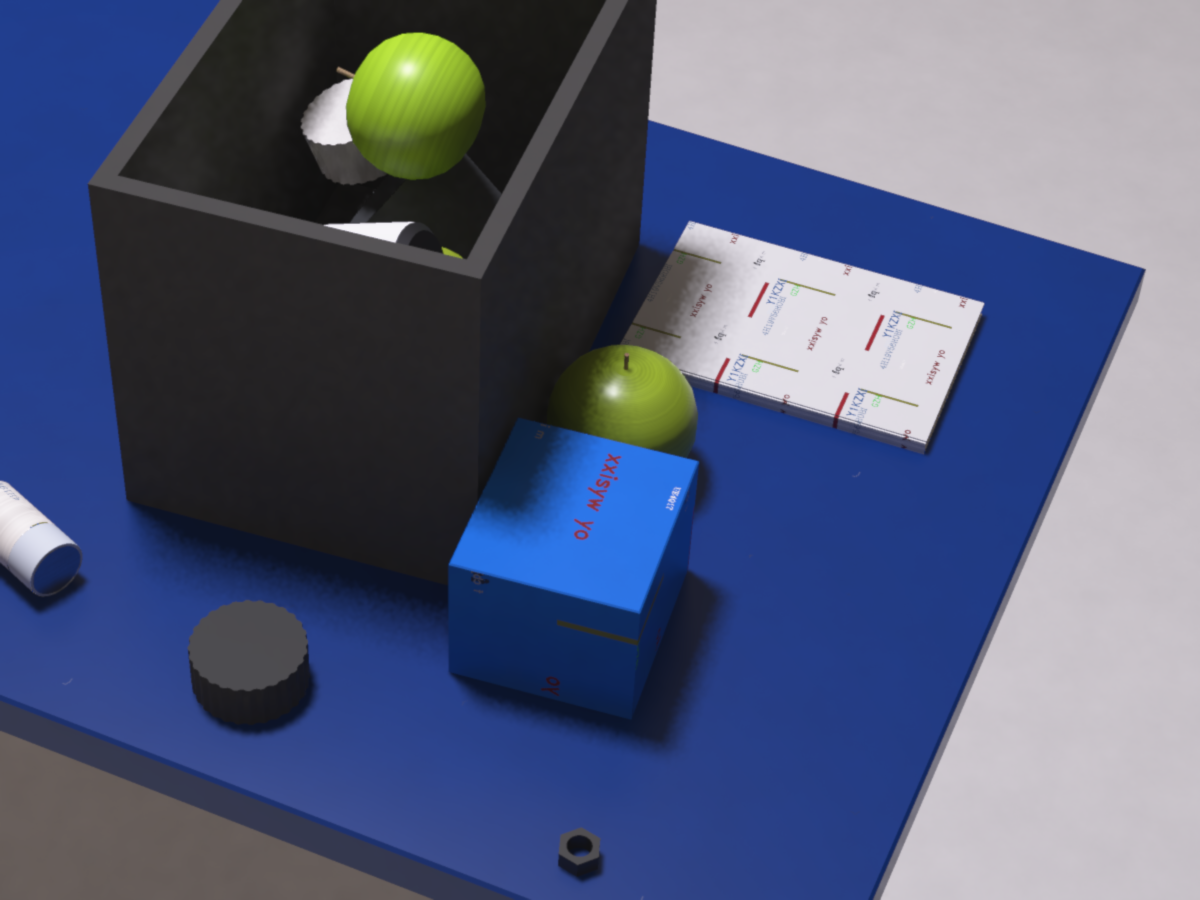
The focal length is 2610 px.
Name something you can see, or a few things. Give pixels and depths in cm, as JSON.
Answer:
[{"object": "box", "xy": [571, 567], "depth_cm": 127.8}, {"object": "nut", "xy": [583, 842], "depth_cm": 125.7}]

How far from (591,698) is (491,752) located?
5.8cm

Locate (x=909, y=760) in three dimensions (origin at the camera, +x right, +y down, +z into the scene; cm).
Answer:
(15.5, 15.6, 130.7)

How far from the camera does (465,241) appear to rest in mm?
1422

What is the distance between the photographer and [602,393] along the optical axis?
4.532ft

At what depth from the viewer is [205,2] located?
5.685 ft

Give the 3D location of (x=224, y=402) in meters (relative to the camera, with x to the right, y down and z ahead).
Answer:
(-0.192, -0.024, 1.332)

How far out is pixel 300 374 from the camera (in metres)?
1.30

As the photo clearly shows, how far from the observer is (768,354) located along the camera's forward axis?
1.50 meters

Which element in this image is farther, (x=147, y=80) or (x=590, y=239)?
(x=147, y=80)

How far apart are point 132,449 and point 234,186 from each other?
157mm

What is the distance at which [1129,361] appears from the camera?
2.85m

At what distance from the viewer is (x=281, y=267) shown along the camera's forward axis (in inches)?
49.33

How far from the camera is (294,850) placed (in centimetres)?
234.2

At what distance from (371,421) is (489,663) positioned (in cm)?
13.6

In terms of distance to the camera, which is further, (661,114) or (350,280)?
(661,114)

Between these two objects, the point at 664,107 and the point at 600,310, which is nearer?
the point at 600,310

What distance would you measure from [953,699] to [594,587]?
20.5 centimetres
